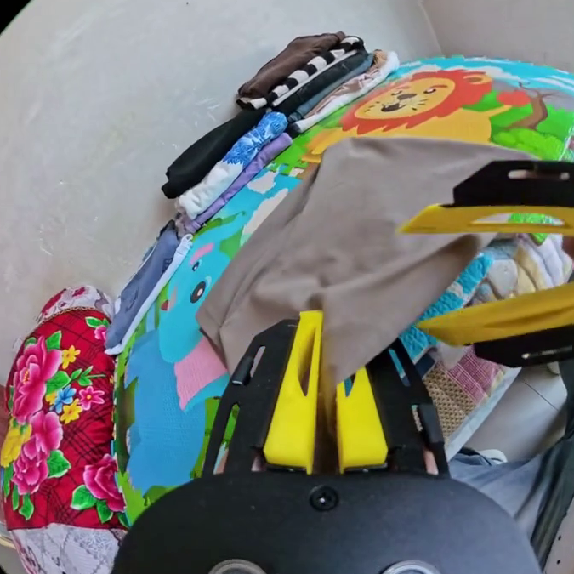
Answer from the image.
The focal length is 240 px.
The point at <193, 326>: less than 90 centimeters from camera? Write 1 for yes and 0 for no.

1

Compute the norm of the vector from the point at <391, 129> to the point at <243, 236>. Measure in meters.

The point at <391, 129> and the point at <243, 236> sit about 0.396 meters from each other.

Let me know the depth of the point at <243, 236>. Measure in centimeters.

The point at <243, 236> appears at a camera distance of 53.3 centimeters.

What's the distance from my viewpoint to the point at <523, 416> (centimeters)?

The point at <523, 416> sits 43.9 centimeters from the camera.

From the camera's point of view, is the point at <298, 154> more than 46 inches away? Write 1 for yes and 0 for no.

0

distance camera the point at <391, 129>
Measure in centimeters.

The point at <391, 129> appears at a camera distance of 41.4 centimeters.

